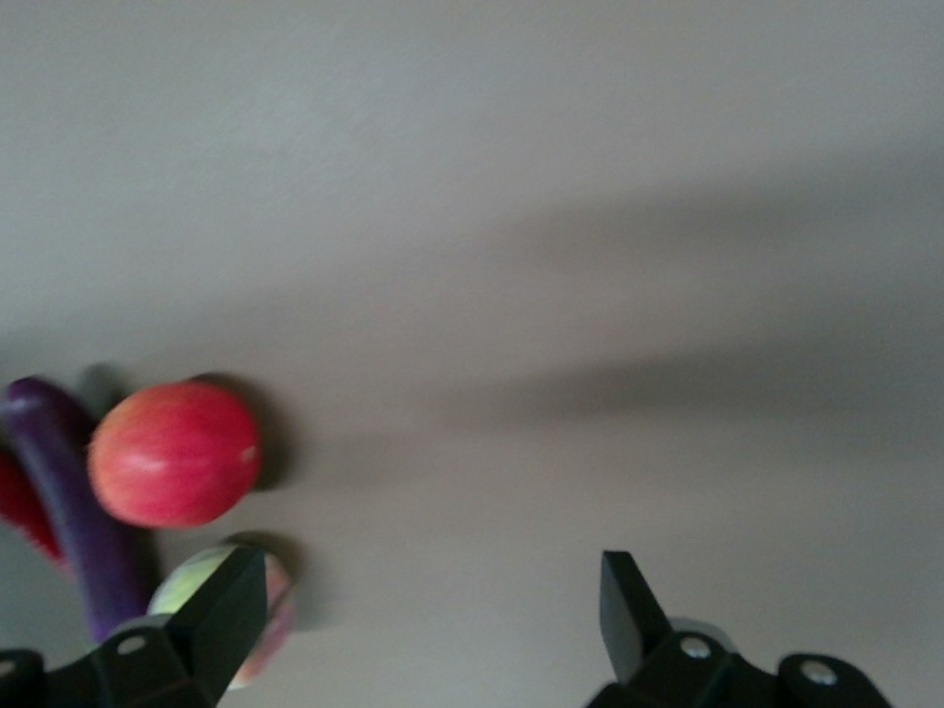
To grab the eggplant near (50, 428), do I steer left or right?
Left
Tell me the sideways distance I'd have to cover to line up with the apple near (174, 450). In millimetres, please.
Left: 134 mm
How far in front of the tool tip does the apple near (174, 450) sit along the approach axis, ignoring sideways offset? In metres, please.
0.113 m
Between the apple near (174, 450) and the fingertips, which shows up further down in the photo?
The fingertips
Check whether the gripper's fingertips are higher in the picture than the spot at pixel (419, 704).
Yes
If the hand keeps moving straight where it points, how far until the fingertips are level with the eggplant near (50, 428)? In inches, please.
5.7 in
